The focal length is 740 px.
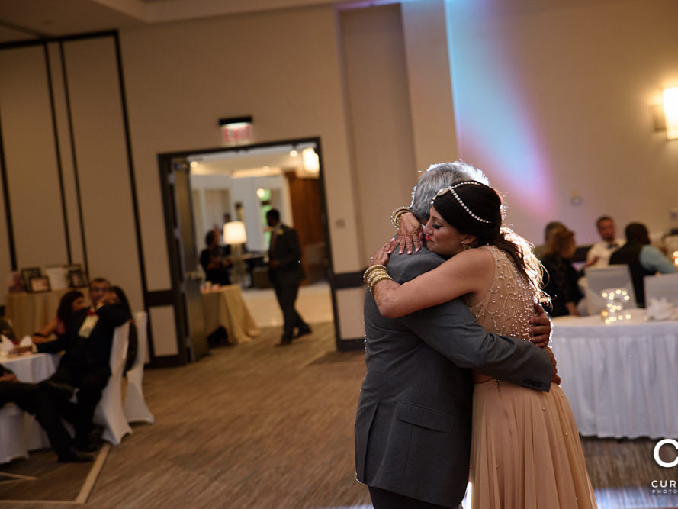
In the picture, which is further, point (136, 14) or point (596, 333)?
point (136, 14)

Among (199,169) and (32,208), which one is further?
(199,169)

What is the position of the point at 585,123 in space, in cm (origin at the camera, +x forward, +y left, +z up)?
(854, -284, 151)

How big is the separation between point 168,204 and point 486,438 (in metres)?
7.29

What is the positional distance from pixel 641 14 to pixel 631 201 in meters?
2.09

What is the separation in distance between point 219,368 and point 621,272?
471 cm

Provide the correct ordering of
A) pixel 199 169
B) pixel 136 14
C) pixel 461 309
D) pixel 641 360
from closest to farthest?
pixel 461 309, pixel 641 360, pixel 136 14, pixel 199 169

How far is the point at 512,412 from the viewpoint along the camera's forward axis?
6.33ft

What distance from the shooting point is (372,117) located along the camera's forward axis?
345 inches

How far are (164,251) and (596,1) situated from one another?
5.74 m

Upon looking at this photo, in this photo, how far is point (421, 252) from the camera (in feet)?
6.34

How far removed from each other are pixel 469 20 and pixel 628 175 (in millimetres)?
2567

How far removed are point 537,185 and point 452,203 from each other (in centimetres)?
714

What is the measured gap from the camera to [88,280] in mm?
8909

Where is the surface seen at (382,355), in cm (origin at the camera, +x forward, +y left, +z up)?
(193, -11, -26)

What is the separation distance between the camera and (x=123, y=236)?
8821mm

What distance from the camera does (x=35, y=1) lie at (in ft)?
24.2

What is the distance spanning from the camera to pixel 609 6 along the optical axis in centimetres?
838

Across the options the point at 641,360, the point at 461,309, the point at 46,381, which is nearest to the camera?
the point at 461,309

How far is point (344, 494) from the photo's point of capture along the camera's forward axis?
13.3 feet

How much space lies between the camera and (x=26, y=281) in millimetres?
8499

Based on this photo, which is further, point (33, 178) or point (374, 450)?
point (33, 178)

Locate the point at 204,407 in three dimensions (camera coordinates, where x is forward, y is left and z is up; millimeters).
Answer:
(6464, 1168, -1334)
